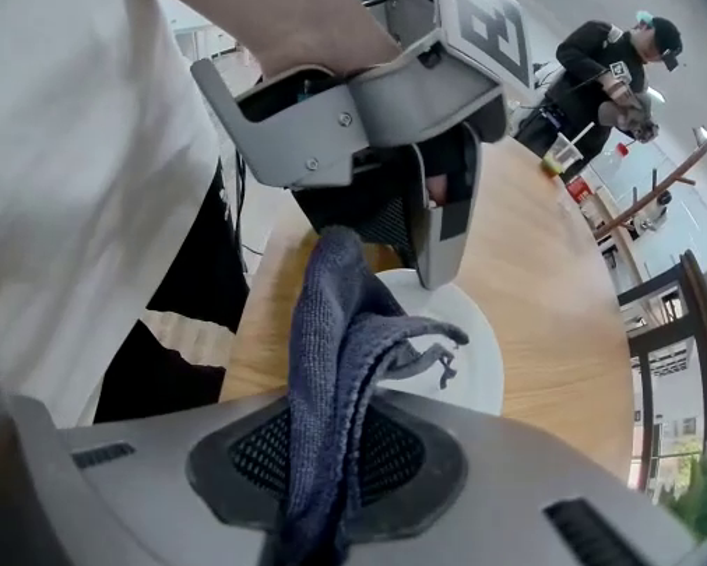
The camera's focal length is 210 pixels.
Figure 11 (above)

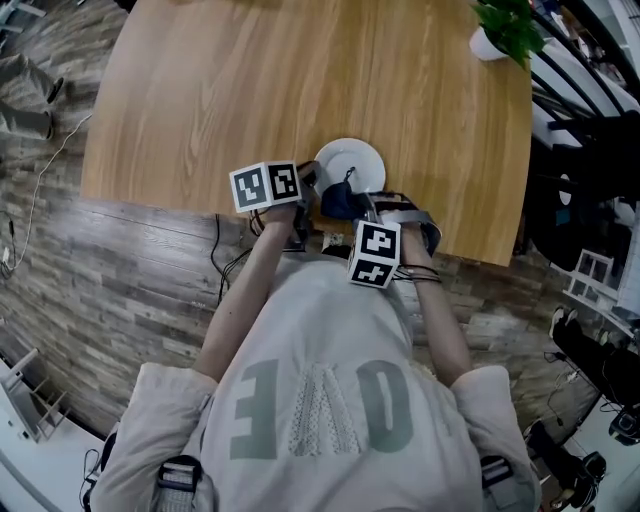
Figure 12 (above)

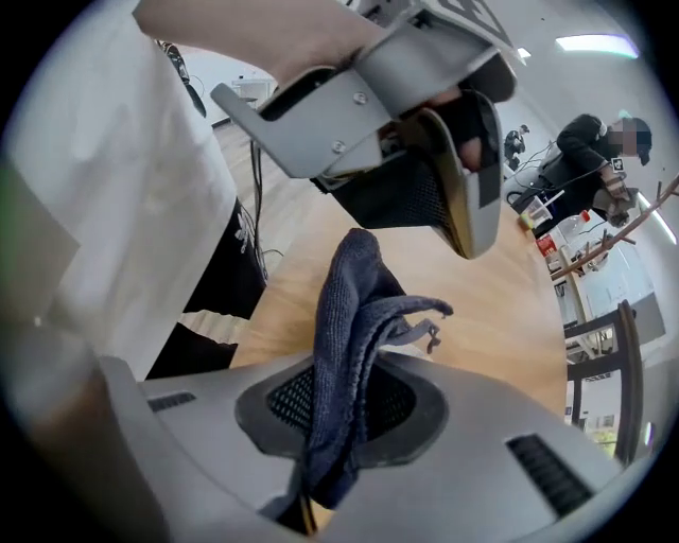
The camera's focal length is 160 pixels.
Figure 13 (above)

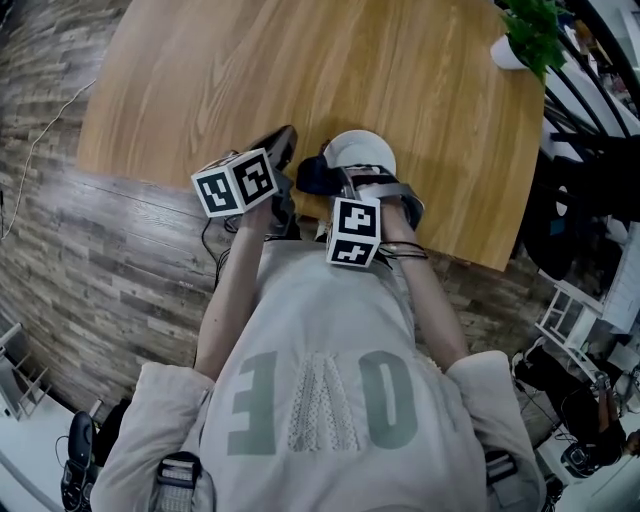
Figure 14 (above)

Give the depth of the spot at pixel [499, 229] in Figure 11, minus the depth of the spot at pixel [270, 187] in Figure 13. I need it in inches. -36.5 in
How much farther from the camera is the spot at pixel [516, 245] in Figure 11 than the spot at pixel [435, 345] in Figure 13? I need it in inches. 4.0 in
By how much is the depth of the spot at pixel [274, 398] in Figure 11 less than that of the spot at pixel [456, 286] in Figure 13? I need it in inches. 4.1 in
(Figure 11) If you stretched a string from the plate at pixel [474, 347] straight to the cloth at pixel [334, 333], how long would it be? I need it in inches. ~5.2 in
